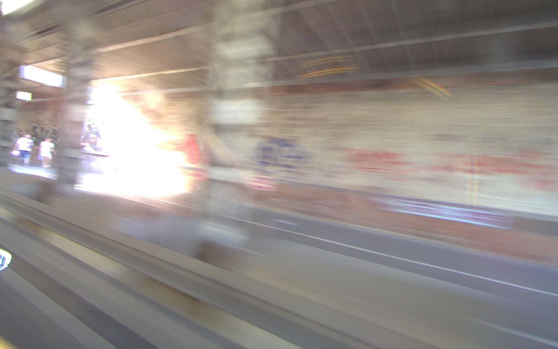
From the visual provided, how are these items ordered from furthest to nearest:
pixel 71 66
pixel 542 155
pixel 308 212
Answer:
pixel 308 212 > pixel 542 155 > pixel 71 66

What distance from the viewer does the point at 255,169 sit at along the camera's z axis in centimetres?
1044

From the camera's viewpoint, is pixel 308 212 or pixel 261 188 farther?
pixel 261 188

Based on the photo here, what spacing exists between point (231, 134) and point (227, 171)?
18.4 inches

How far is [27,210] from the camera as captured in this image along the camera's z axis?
178 inches

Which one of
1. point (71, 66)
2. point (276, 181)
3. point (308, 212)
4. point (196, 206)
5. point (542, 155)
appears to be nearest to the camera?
point (196, 206)

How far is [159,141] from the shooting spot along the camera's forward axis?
13373mm

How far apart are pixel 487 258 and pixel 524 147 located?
2619 millimetres

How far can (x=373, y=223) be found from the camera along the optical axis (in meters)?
8.09

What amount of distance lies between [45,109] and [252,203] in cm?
1894

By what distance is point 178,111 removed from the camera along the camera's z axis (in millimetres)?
12761

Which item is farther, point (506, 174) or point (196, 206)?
point (506, 174)

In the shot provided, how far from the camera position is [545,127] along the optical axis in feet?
20.9

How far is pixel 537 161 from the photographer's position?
21.1 ft

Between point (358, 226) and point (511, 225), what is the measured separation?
11.4 feet

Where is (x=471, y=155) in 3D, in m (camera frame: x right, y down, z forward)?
(4.72, -0.63, 7.06)

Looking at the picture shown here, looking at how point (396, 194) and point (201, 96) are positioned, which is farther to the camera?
point (396, 194)

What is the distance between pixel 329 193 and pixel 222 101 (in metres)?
6.34

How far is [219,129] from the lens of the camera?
116 inches

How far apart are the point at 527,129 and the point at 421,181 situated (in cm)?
244

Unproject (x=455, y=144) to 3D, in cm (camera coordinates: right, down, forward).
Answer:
(444, -91, 725)

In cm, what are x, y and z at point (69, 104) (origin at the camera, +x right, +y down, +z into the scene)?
(-345, -123, 470)

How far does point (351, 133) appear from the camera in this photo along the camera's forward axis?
28.4ft
